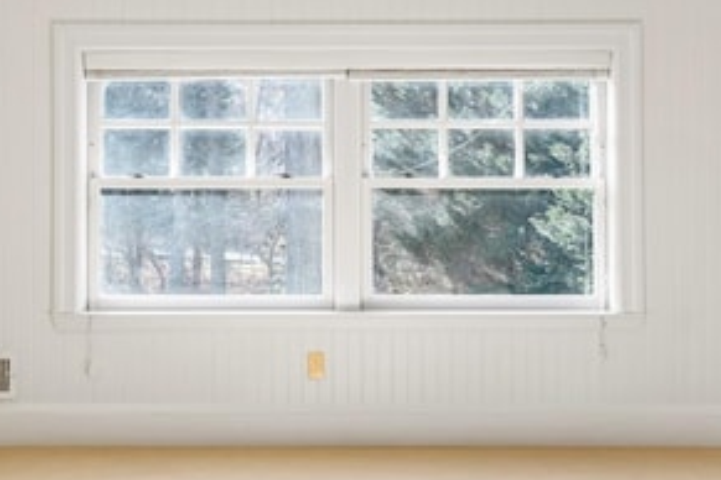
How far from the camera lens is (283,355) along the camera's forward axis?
189 inches

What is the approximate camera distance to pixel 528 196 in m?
4.93

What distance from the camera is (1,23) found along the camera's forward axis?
4738 millimetres

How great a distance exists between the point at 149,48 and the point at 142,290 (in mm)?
1117

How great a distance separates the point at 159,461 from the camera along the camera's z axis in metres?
4.52

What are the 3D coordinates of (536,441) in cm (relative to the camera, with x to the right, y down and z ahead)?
(78, 90, 479)

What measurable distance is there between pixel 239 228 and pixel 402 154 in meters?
0.83

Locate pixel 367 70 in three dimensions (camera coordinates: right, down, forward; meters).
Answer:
(0.03, -0.77, 4.79)

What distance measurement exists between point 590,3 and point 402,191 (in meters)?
1.20

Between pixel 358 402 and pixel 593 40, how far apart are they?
76.4 inches

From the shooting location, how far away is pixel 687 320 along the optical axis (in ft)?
15.8

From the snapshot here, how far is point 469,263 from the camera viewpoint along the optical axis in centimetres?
495

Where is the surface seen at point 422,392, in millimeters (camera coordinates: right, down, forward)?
(278, 681, 4807)

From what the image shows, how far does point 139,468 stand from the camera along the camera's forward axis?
440 centimetres

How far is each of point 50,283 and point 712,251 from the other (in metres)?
2.98

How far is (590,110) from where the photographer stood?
4894 mm

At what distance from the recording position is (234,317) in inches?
189

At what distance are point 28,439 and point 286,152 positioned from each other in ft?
5.68
